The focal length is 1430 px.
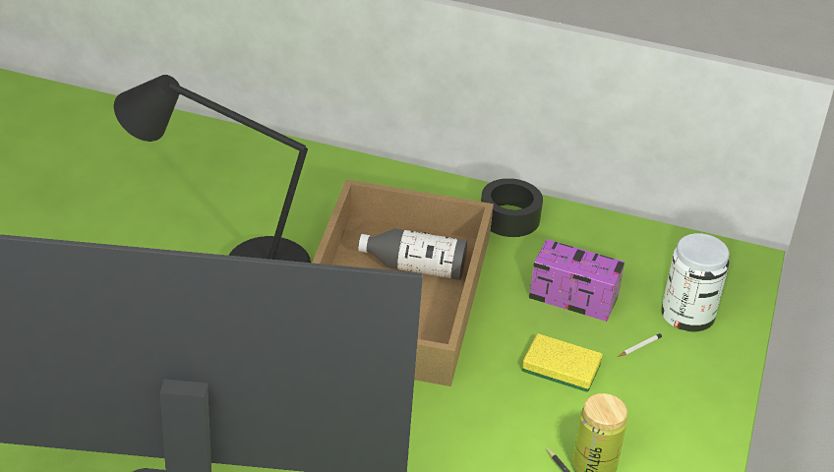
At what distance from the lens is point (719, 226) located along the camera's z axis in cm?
266.3

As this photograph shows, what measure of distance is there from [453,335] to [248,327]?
20.86 inches

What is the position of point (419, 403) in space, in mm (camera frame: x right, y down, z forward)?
(4, 255, 2178)

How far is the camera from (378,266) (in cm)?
242.0

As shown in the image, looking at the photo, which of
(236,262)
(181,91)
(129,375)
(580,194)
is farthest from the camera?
(580,194)

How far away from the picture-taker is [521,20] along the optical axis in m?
2.535

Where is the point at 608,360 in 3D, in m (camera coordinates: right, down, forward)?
(0.304, 0.198, 2.278)

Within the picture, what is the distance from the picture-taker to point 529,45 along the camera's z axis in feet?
8.394

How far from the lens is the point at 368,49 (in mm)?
2669

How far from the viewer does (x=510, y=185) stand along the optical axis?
2.554m

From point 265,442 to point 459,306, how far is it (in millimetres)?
497

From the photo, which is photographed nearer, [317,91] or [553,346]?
[553,346]

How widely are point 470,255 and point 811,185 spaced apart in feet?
5.643

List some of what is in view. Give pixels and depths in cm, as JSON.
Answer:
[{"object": "sponge", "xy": [562, 362], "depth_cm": 223.2}, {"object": "box", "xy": [576, 279], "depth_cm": 232.2}]

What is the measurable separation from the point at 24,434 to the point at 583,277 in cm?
91.9

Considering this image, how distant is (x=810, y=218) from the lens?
3.748 metres

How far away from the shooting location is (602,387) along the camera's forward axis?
2228mm

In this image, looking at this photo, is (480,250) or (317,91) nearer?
(480,250)
